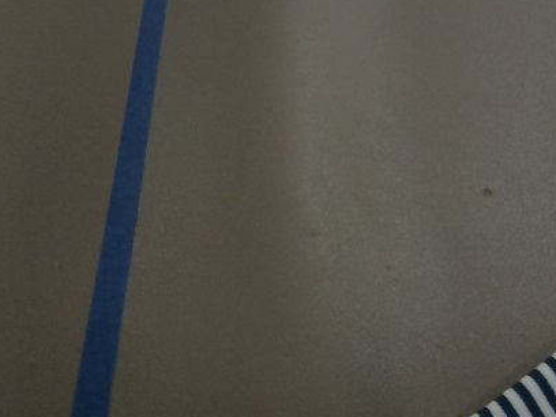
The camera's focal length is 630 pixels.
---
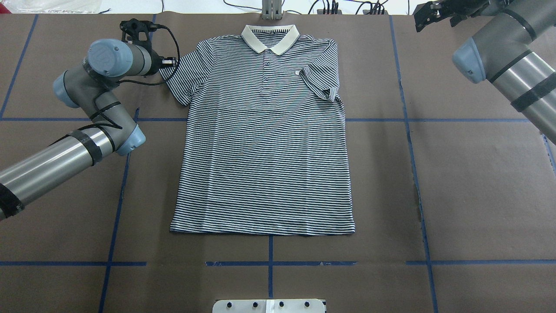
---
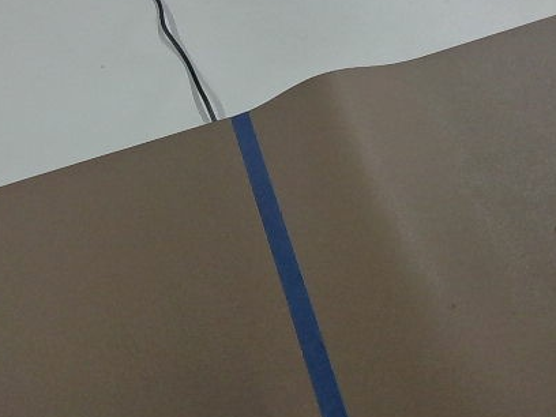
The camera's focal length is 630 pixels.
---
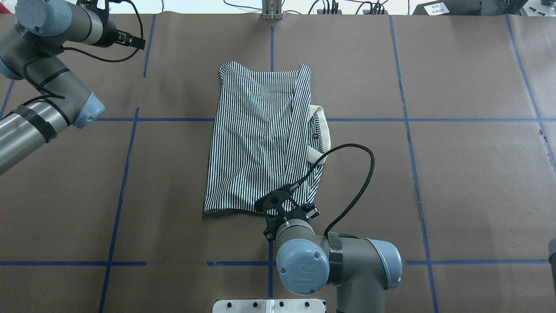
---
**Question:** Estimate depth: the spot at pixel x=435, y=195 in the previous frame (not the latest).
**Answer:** roughly 30.1 cm

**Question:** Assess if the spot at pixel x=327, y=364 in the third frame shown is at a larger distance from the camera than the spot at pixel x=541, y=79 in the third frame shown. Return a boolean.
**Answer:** false

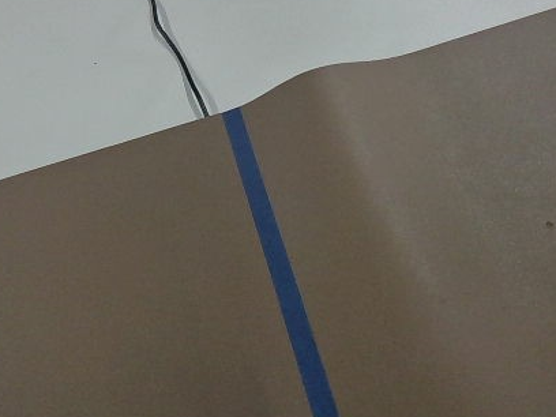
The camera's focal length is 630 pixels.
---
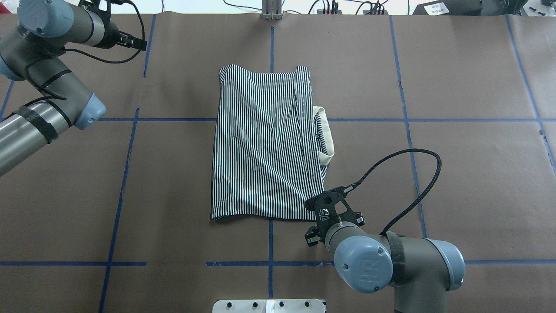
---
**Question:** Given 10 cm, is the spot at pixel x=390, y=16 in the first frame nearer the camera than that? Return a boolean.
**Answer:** false

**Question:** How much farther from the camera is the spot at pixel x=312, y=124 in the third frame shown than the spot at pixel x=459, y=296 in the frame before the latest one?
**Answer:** 5.3 cm

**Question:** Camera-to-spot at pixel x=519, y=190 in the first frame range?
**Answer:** roughly 21.5 cm

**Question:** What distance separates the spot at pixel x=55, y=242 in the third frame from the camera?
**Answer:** roughly 32.0 cm

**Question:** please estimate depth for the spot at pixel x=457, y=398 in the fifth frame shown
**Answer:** roughly 25.6 cm

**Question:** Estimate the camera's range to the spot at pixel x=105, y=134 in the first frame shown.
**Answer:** roughly 22.6 cm

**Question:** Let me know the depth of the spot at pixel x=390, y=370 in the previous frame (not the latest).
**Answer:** roughly 26.5 cm

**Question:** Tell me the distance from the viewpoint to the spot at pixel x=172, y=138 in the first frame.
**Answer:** roughly 22.5 cm

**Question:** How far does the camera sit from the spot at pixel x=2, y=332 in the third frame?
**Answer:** roughly 30.3 cm

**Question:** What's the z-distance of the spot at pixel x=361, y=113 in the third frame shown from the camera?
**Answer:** roughly 32.7 cm

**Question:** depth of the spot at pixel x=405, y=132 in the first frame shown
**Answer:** roughly 22.7 cm

